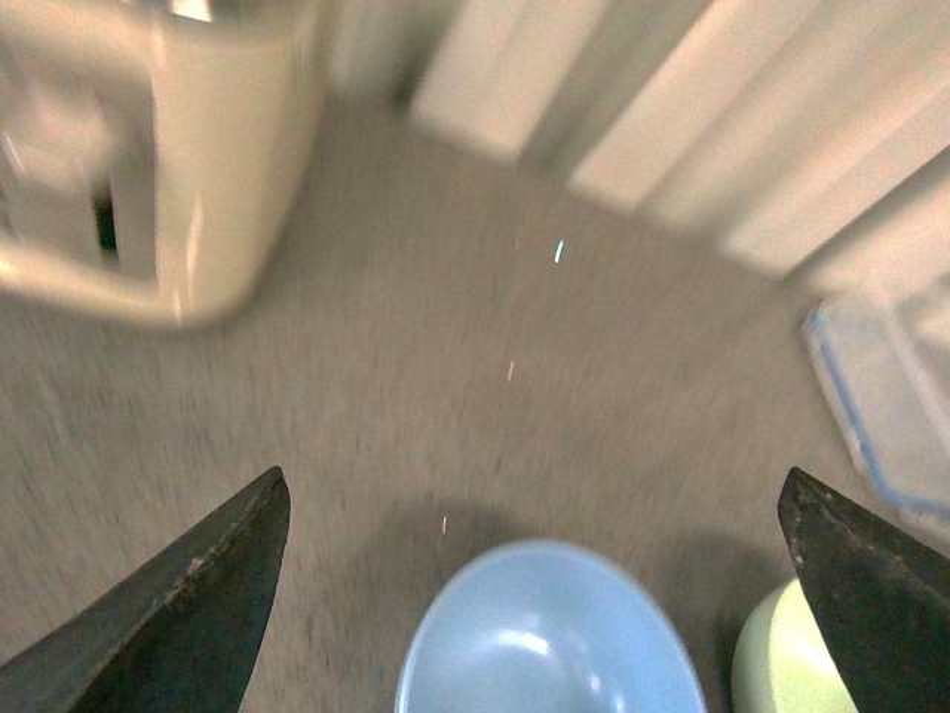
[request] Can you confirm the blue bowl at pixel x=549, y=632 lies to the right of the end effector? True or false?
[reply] true
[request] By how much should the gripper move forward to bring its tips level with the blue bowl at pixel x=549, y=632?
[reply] 0.097 meters
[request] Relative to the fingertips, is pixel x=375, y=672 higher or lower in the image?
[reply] lower
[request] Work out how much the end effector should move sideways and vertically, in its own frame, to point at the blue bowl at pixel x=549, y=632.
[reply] right by 0.026 meters and down by 0.173 meters
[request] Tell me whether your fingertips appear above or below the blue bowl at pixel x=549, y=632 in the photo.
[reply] above
